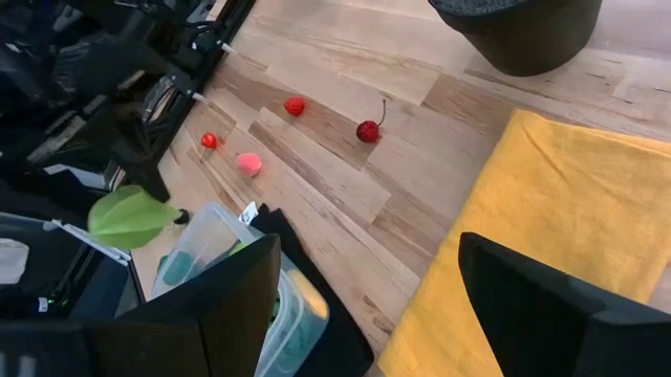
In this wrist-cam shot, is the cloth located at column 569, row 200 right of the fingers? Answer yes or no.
Yes

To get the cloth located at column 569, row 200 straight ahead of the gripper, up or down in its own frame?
Down

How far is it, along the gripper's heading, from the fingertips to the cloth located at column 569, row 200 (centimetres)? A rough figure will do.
11 centimetres

